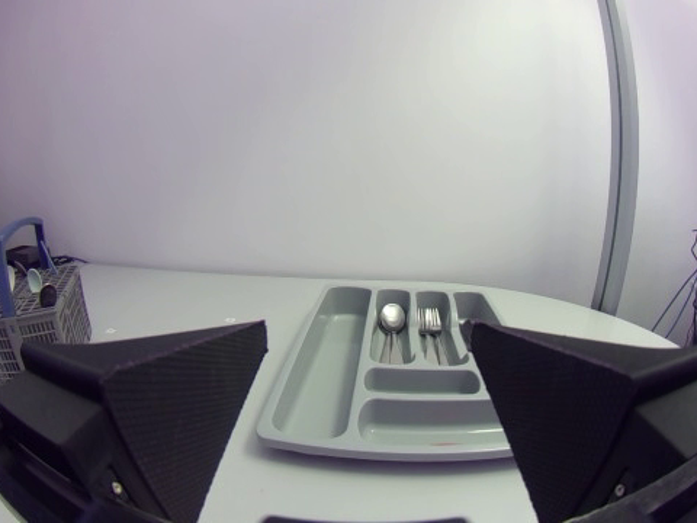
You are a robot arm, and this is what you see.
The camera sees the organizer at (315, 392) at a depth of 37.2 cm.
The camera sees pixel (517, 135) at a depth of 71.3 cm.
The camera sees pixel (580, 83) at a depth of 65.4 cm.
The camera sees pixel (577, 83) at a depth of 65.6 cm.
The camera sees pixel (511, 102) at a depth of 69.1 cm.
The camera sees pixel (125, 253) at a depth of 84.4 cm.
